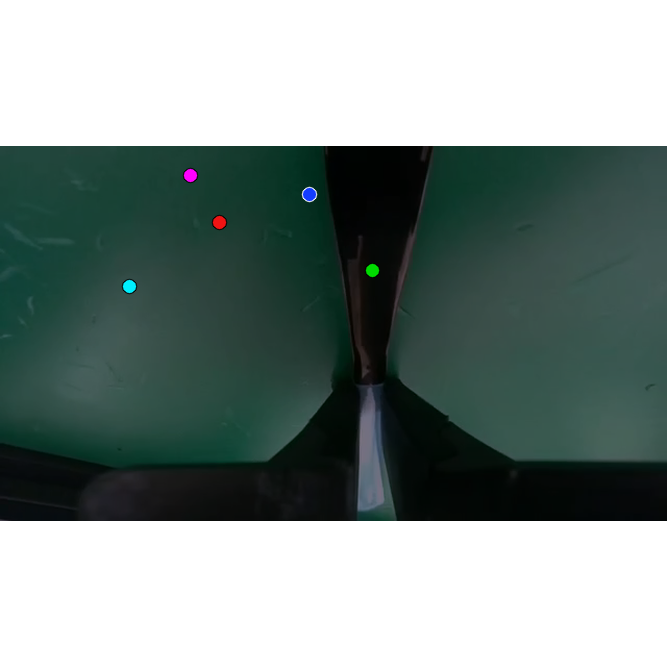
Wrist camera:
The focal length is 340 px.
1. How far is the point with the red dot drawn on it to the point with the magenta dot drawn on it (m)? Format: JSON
{"answer_m": 0.009}
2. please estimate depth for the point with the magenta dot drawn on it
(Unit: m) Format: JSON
{"answer_m": 0.062}
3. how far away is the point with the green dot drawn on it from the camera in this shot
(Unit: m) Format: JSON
{"answer_m": 0.073}
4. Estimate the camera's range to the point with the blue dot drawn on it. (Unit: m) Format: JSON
{"answer_m": 0.063}
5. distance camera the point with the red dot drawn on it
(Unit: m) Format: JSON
{"answer_m": 0.066}
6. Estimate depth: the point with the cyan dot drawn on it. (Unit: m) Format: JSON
{"answer_m": 0.077}
